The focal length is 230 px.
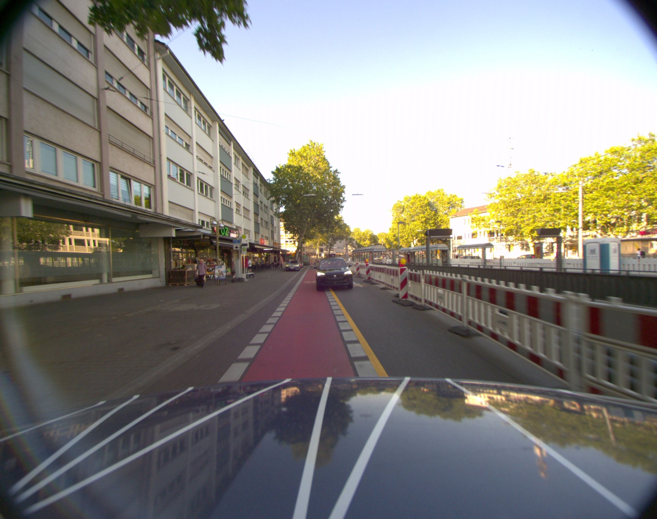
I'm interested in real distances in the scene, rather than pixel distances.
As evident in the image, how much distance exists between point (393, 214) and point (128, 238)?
70.0 meters

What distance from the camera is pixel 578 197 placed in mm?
34721

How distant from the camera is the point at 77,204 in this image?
286 inches

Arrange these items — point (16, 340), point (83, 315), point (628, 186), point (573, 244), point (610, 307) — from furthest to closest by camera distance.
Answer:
point (573, 244) > point (628, 186) > point (83, 315) > point (610, 307) > point (16, 340)

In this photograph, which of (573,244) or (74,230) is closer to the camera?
(74,230)

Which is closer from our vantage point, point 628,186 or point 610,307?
point 610,307

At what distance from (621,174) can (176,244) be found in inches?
2161

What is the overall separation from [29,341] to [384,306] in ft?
28.7

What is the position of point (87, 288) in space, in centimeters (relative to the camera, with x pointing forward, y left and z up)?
(956, 1006, -110)

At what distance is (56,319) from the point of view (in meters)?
6.41

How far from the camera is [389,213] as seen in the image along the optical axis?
78.1 meters

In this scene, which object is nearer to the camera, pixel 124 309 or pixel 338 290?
pixel 124 309

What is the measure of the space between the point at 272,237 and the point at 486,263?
34.2 meters

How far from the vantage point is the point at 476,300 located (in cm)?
394

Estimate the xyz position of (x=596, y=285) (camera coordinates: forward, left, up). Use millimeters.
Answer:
(6489, -7507, -647)

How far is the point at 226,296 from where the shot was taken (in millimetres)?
11105

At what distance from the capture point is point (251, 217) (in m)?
32.1

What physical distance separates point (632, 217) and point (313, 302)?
2287 inches

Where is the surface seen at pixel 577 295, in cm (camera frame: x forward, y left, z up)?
(695, -748, -101)

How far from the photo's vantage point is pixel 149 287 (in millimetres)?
13052

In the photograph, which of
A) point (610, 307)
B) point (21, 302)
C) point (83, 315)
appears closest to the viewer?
point (610, 307)

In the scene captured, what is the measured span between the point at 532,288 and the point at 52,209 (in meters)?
17.2

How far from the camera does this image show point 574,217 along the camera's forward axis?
117 feet
